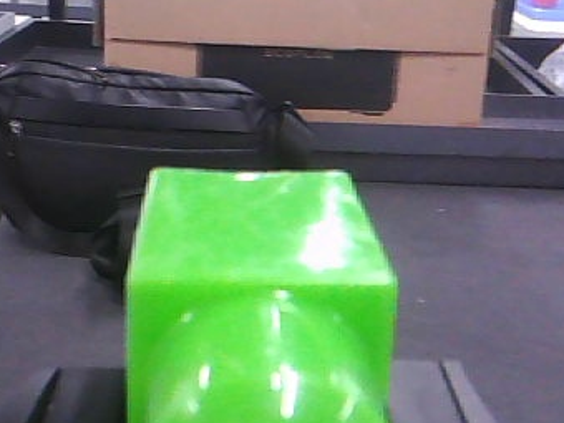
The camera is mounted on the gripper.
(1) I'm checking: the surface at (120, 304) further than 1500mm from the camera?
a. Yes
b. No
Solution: b
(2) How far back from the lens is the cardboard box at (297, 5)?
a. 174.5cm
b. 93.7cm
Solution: b
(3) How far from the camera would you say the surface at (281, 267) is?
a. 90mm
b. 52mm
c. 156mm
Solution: a
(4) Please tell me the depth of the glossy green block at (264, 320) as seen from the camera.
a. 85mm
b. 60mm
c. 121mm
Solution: a
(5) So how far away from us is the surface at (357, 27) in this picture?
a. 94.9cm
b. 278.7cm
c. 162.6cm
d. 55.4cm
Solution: a
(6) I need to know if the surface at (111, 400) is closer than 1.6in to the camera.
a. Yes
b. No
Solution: b
